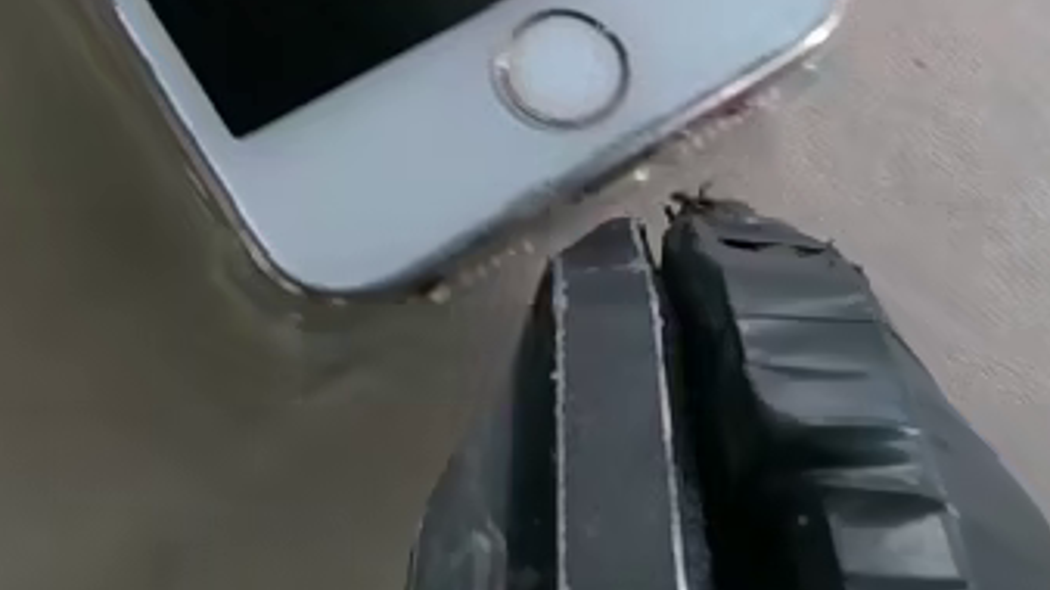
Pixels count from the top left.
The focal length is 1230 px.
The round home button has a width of 11 mm.
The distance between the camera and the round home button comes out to 106 mm.
